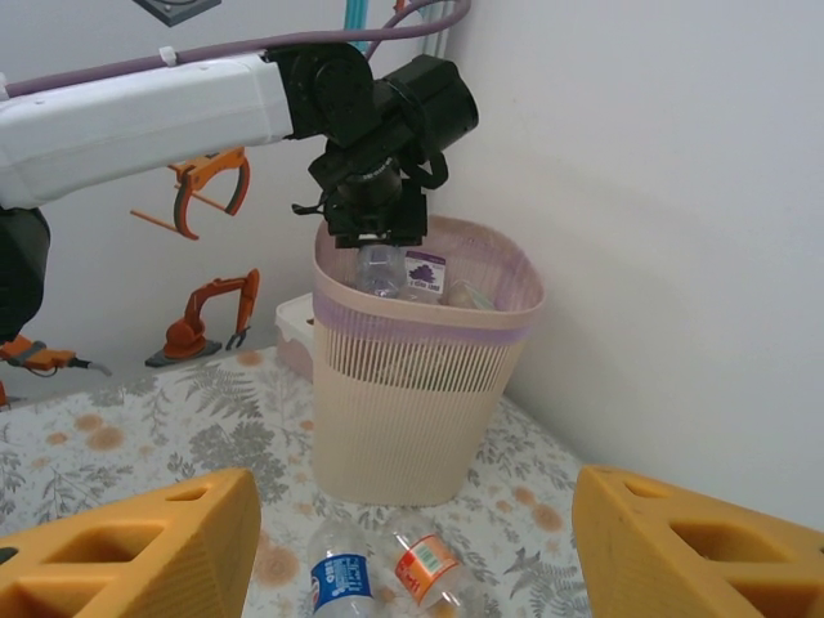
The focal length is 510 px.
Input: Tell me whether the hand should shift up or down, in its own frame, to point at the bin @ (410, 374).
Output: Shift down.
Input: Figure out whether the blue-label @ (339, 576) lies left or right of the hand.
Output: I'm going with left.
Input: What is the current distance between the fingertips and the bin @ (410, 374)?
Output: That's about 41.2 cm.
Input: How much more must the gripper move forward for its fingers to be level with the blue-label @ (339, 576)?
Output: 24.6 cm along the approach axis.
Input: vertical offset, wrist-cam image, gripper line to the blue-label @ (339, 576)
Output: Estimate: 36.6 cm down.
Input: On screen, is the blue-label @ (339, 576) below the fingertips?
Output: Yes.
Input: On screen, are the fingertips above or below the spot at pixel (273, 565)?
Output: The fingertips appear above the spot at pixel (273, 565) in the picture.
